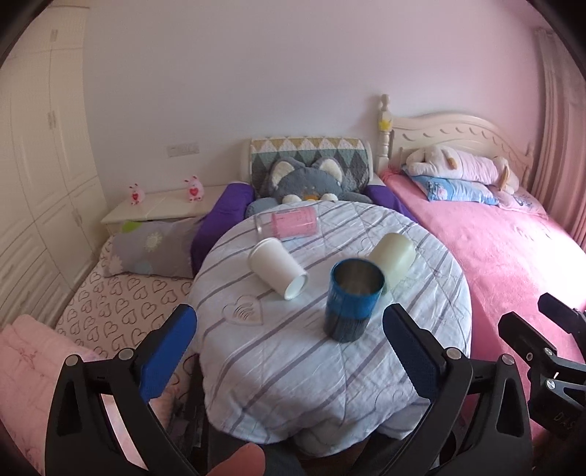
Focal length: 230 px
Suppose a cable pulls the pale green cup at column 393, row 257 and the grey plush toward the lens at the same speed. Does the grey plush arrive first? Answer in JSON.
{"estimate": "no"}
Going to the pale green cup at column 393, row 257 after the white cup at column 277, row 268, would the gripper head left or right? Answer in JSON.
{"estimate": "right"}
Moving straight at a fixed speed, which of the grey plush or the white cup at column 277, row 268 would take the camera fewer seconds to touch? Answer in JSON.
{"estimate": "the white cup"}
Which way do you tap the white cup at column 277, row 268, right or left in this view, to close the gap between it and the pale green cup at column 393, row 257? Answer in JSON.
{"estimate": "right"}
